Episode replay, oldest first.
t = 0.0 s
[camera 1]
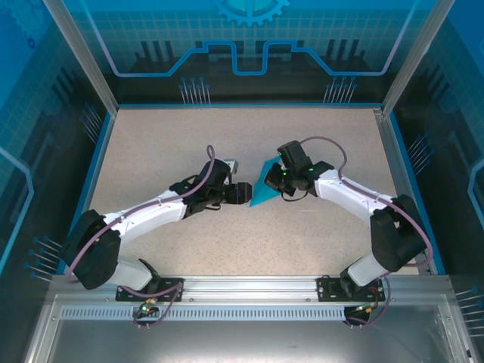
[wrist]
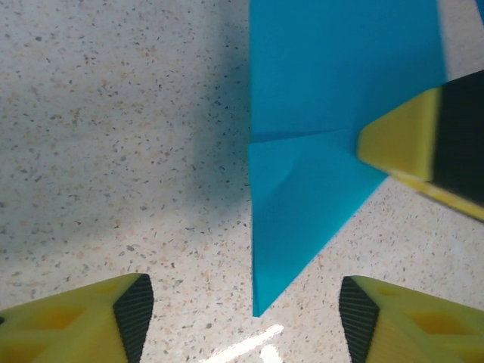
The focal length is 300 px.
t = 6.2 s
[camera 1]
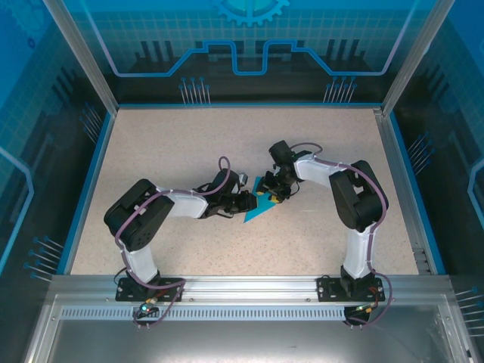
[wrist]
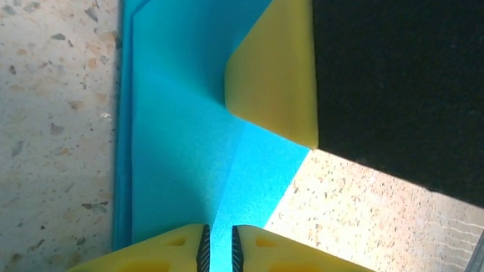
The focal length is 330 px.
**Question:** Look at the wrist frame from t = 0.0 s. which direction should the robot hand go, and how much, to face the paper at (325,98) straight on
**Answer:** 4.2 centimetres to the right, then 4.1 centimetres up

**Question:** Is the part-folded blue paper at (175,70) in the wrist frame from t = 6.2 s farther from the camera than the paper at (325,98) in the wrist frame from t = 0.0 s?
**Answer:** no

